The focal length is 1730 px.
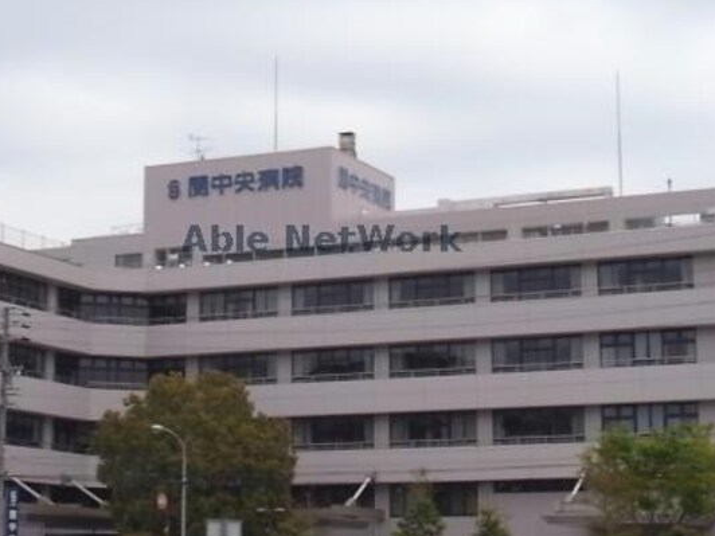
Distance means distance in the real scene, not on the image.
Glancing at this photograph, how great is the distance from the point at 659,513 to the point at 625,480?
2082 mm

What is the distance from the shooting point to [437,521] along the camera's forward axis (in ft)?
251

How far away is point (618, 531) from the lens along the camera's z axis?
70.0 metres

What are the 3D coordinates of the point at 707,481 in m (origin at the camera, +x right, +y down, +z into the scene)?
(13.88, 8.47, 69.09)

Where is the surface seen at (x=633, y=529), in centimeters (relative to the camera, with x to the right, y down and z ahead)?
(1109, 1053, 7001)

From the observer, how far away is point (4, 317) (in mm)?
76288

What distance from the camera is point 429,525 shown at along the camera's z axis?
7635cm

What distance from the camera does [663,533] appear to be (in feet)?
225

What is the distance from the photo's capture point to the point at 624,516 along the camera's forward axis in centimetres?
7018

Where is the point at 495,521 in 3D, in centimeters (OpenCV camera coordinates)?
(633, 1167, 7993)

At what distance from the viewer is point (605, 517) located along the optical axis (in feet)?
234

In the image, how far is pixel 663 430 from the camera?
2883 inches

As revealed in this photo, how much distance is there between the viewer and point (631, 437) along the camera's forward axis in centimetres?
7132
